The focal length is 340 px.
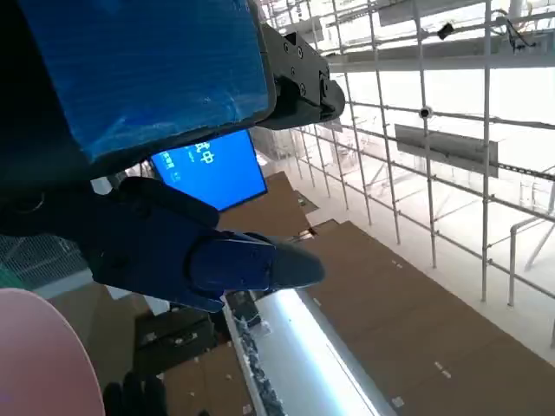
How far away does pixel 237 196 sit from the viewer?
1.282m

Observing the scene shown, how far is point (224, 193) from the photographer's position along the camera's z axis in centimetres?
125.8

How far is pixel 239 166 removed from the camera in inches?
49.45
